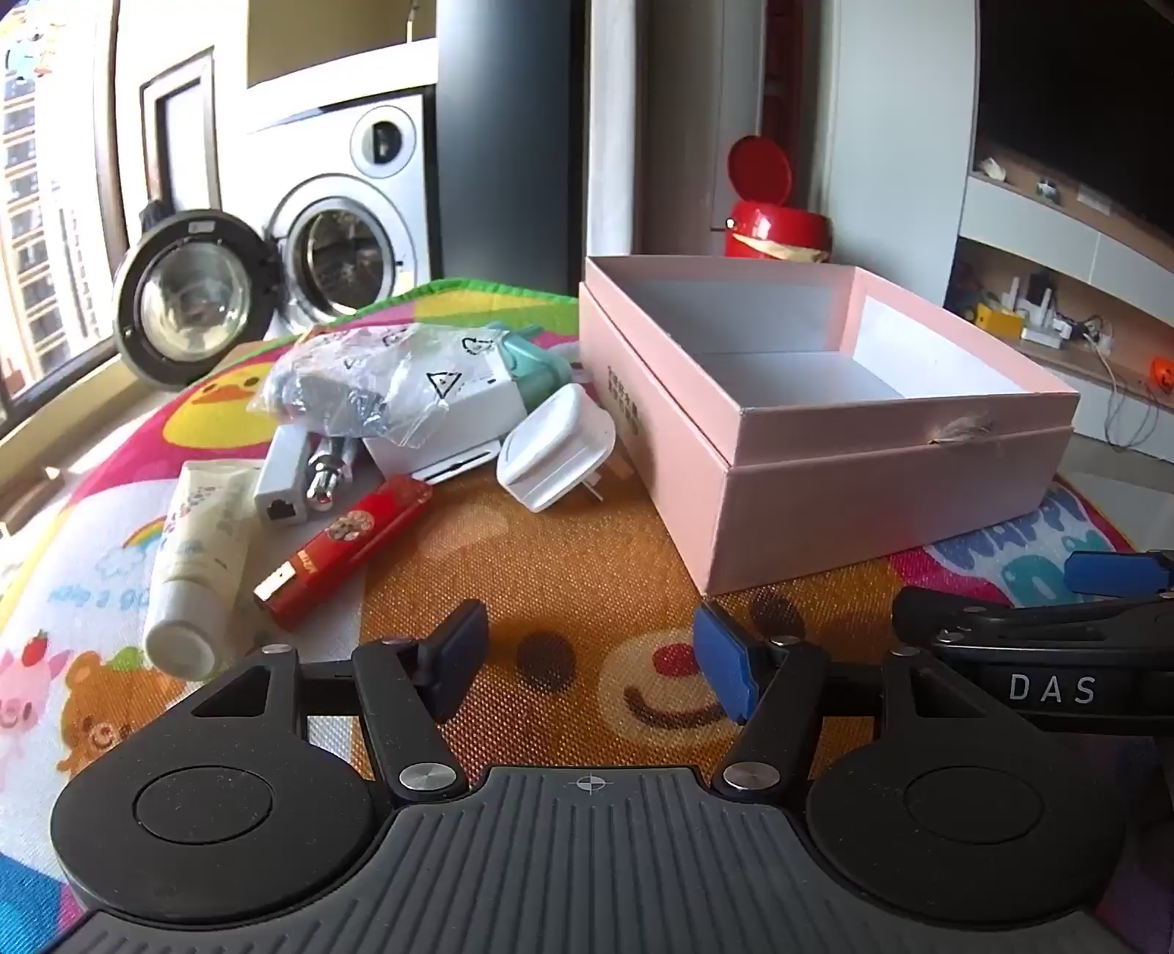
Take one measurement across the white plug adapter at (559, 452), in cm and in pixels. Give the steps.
Real size ≈ 4.7 cm
Edges: (514, 497), (604, 410)
Apparent size = √((604 - 514)² + (497 - 410)²) = 125 px
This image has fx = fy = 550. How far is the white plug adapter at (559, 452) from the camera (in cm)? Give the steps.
Distance from the camera = focal length × real size / apparent size = 550 × 4.7 / 125 = 20.7 cm
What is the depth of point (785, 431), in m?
0.149
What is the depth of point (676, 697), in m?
0.147
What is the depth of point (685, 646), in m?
0.163
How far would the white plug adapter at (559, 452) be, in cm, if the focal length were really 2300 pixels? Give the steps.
Distance from the camera = focal length × real size / apparent size = 2300 × 4.7 / 125 = 86.5 cm
